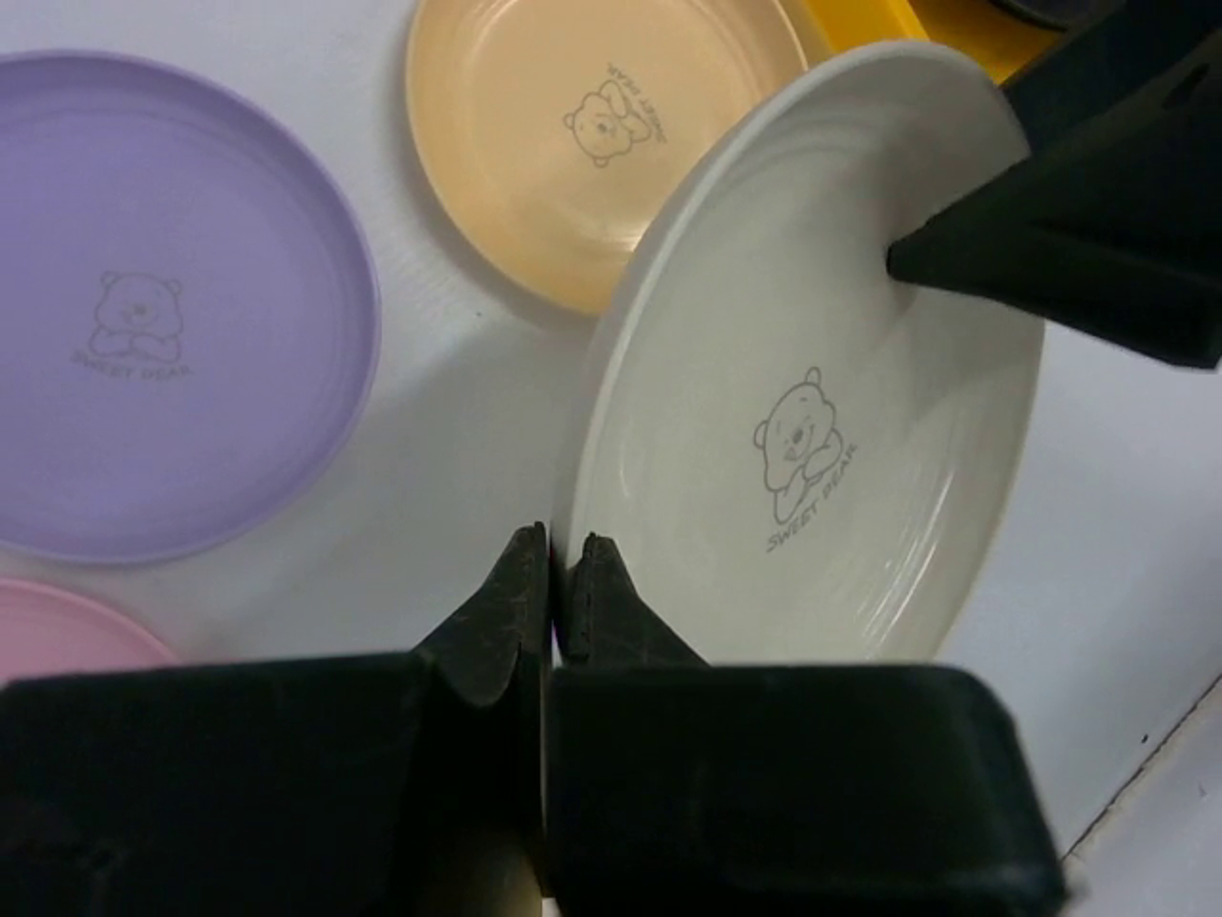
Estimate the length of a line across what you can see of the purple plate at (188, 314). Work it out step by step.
Actual size ≈ 19.9 cm
Edges: (189, 75), (189, 553)
Apparent size = 553 − 75 = 478 px
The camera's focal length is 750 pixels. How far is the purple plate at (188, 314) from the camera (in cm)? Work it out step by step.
Distance = focal length × actual size ÷ apparent size = 750 × 19.9 ÷ 478 = 31.2 cm
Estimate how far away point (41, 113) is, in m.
0.299
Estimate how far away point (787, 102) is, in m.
0.147
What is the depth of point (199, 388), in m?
0.318
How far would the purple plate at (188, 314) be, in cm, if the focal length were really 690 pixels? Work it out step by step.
Distance = focal length × actual size ÷ apparent size = 690 × 19.9 ÷ 478 = 28.7 cm
